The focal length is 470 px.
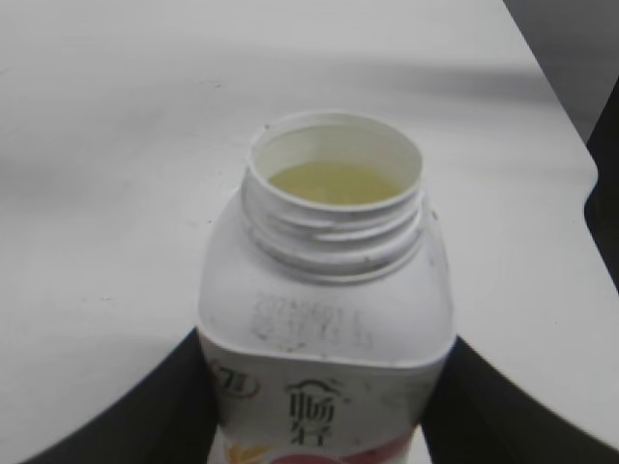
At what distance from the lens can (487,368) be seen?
93mm

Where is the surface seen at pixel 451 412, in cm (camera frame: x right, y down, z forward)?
(2.8, 3.9, 9.4)

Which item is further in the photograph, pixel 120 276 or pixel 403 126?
pixel 403 126

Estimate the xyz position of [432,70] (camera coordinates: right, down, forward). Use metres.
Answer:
(0.093, -0.111, 0.361)

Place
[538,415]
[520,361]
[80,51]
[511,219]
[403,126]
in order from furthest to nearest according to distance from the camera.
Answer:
[80,51], [403,126], [511,219], [520,361], [538,415]

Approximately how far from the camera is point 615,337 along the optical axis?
197mm

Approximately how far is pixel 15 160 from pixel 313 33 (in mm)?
245

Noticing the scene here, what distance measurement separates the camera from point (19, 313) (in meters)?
0.194

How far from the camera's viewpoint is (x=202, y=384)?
0.098 m

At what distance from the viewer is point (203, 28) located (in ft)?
1.296

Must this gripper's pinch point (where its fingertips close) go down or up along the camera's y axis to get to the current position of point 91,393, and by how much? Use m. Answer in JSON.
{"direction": "down", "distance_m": 0.028}

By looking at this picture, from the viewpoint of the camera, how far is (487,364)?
0.095 metres

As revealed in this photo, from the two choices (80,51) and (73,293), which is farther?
(80,51)

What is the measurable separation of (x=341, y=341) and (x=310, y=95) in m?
0.264

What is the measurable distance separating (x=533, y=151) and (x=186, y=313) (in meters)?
0.224

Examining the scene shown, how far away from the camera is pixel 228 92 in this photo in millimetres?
326

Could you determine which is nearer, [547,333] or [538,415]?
[538,415]

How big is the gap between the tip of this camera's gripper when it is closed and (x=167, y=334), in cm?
9.3

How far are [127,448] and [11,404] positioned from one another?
129mm

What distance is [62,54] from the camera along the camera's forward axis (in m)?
0.354

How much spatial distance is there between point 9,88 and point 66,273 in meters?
0.180

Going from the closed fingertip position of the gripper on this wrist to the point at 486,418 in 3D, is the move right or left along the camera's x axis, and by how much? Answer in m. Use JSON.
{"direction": "right", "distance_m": 0.026}

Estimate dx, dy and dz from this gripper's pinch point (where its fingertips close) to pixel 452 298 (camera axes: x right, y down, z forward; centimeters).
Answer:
(5.7, -0.1, 8.1)

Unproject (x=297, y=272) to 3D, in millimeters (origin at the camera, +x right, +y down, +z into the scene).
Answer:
(-2, 10, 87)

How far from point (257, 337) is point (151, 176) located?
194 millimetres

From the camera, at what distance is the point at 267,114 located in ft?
1.013

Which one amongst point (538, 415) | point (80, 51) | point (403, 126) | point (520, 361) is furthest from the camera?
point (80, 51)
